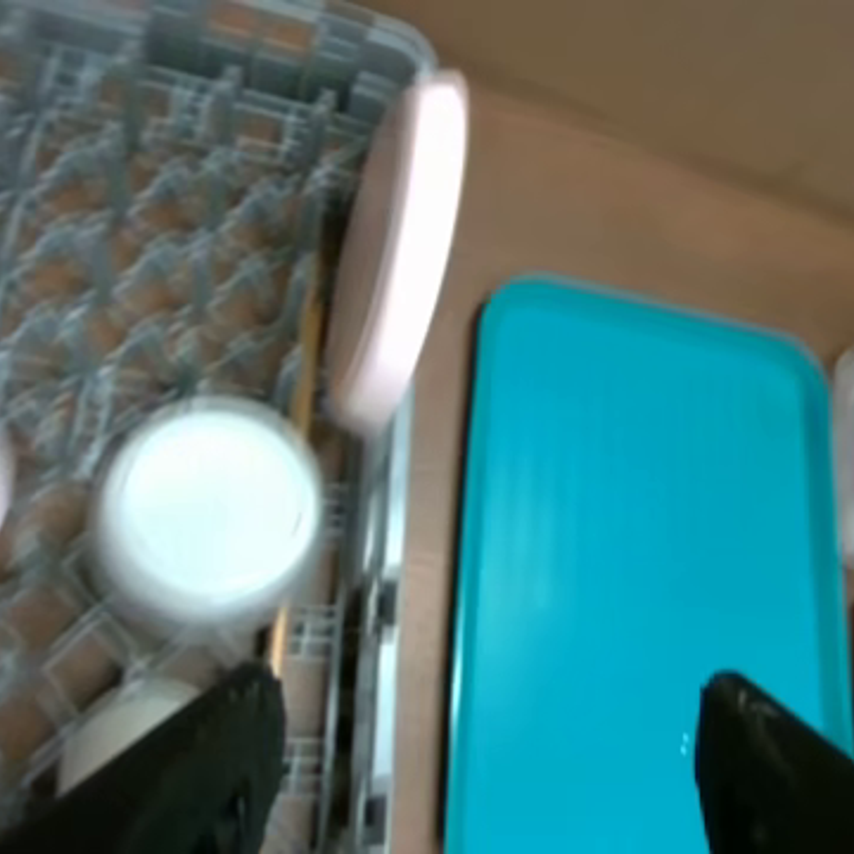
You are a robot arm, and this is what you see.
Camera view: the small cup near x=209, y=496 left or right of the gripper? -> Left!
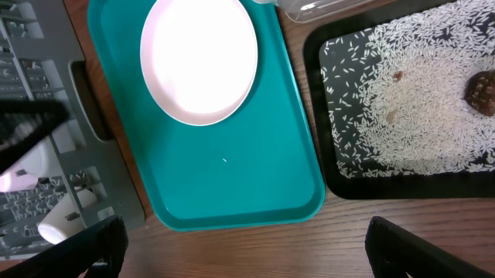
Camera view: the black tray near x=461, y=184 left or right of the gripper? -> Right!
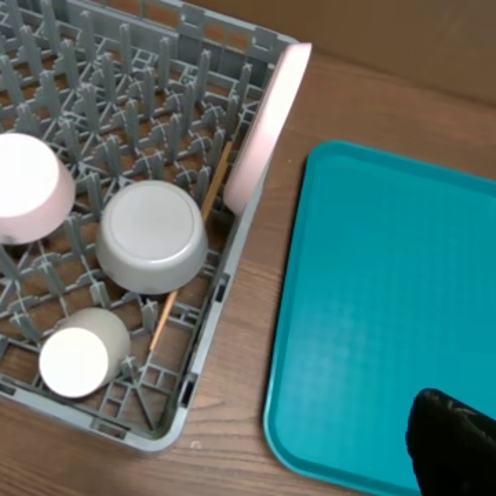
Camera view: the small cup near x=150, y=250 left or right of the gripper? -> Left!
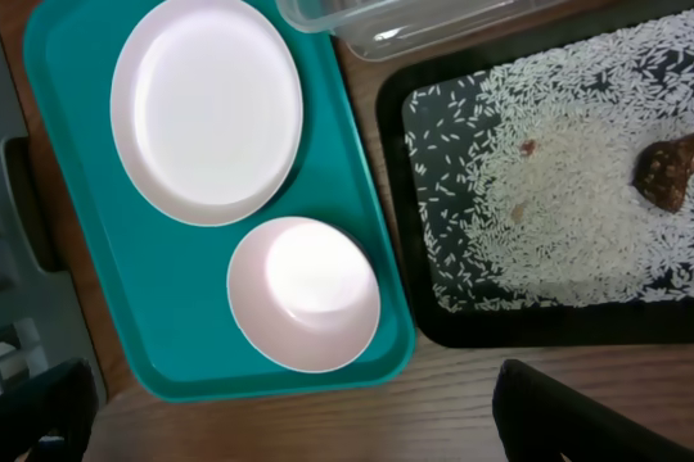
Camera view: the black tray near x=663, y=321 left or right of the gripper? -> Right!
